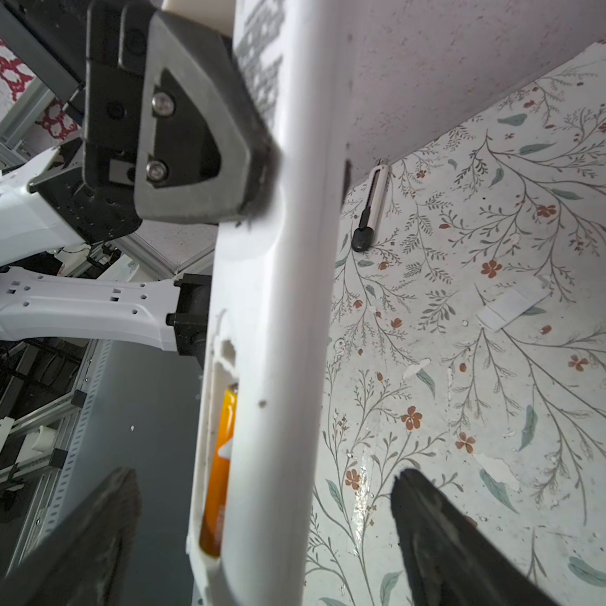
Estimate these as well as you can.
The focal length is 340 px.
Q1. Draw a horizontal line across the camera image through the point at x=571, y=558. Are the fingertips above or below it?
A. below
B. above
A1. B. above

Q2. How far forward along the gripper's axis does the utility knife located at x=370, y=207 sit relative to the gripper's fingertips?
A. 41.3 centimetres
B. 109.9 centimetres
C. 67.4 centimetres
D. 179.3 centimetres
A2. A. 41.3 centimetres

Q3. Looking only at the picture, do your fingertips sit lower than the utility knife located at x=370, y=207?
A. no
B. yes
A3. B. yes

